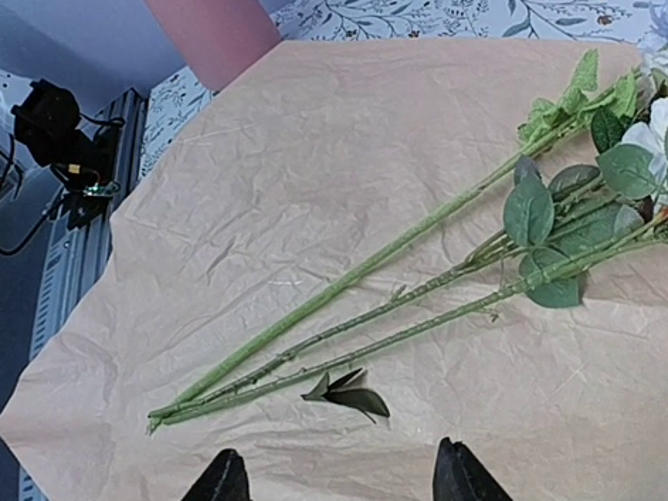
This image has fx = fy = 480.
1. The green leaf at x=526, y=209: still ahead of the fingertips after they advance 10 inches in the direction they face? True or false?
False.
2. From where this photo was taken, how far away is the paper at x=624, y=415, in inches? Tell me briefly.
7.8 inches.
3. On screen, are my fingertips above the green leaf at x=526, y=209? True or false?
False.
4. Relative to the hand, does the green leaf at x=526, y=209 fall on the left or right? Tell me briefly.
Should be right.
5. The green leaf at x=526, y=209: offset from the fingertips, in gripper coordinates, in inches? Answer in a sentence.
Move 4.4 inches to the right, 0.8 inches down and 7.2 inches forward.
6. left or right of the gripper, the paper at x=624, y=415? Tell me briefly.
Right, that's it.
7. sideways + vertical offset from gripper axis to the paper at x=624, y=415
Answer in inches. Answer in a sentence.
In the gripper frame, pointing the fingers straight at the paper at x=624, y=415 calls for a shift of 5.6 inches to the right and 3.3 inches down.
